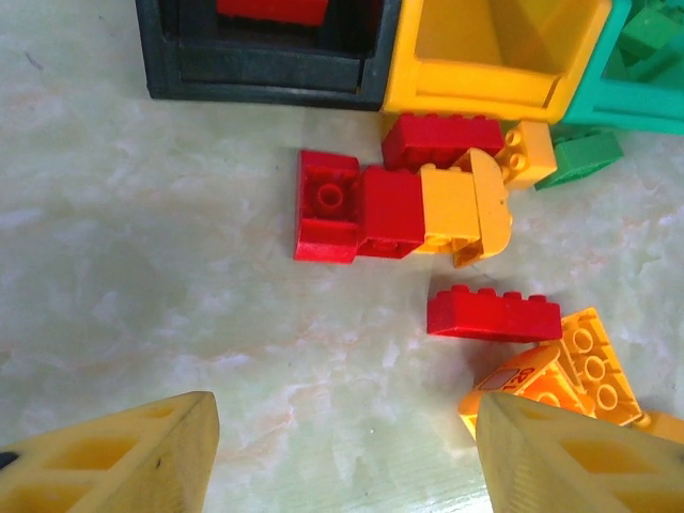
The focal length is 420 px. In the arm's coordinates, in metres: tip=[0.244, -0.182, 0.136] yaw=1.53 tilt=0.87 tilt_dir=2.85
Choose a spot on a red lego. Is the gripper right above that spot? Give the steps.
Red lego: pixel (460, 312)
Where the gripper would land: (279, 391)
Error right in the image ≈ 0.084 m
Error up in the image ≈ 0.038 m
Image right, in the arm's axes = (cos(yaw), sin(yaw)) = (cos(1.53), sin(1.53)) = (0.041, 0.999)
Image up, in the arm's axes = (-sin(yaw), cos(yaw)) = (-0.999, 0.041)
Move = error right × image right + error up × image up = 0.084 × (0.041, 0.999) + 0.038 × (-0.999, 0.041) = (-0.035, 0.085) m
Goal = tip + move = (0.244, -0.182) + (-0.035, 0.085) = (0.209, -0.097) m
Distance to move = √((-0.035)² + 0.085²) = 0.092 m
Lined up (within 0.02 m)? 0.092 ≥ 0.02, so no
